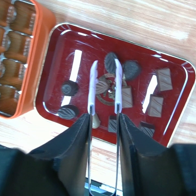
The hand is nearer to either the red tray at pixel (176, 106) or the chocolate at pixel (155, 105), and that one is the chocolate.
